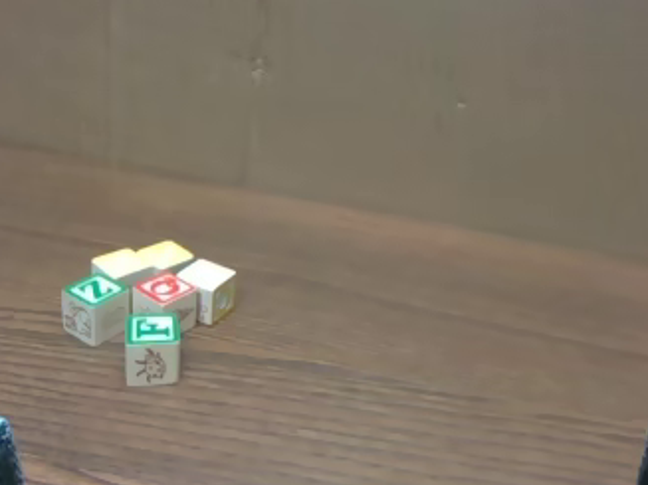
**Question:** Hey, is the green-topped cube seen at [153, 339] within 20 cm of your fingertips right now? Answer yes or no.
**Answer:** no

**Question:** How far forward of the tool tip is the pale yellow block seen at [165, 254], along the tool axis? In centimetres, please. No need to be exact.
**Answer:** 34

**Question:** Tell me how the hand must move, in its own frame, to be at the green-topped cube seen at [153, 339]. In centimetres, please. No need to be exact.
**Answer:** left by 10, down by 15, forward by 24

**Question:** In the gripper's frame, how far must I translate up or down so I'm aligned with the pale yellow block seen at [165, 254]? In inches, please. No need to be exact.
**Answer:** down by 6

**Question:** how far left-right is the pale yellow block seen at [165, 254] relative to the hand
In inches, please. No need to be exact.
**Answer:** left by 5

